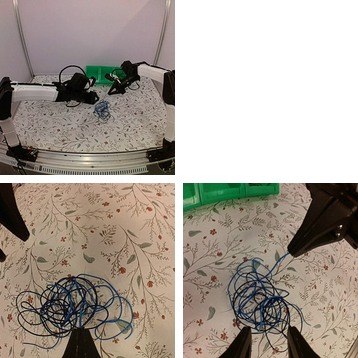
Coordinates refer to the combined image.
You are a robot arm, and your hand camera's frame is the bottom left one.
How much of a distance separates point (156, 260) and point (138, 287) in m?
0.06

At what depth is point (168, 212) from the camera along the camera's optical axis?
0.22 meters

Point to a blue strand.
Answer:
[79, 319]

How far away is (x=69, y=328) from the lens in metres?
0.19

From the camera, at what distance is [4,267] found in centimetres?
28.3

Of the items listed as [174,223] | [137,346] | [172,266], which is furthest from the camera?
[174,223]

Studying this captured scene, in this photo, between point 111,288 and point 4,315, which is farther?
point 4,315

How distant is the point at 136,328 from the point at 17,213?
0.22 m

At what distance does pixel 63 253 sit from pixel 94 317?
139mm

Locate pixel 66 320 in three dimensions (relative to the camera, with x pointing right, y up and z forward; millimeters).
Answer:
(-34, -82, 189)

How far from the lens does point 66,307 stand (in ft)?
0.68

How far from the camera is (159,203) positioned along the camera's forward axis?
0.24 meters

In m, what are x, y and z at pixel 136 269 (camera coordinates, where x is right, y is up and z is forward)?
(0.083, 0.002, 0.202)

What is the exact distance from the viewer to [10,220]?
113mm

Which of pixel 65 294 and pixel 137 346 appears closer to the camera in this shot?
pixel 137 346

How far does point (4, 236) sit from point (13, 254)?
0.11 meters

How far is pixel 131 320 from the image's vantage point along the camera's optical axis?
0.17 meters

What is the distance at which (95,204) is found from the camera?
28.0 cm
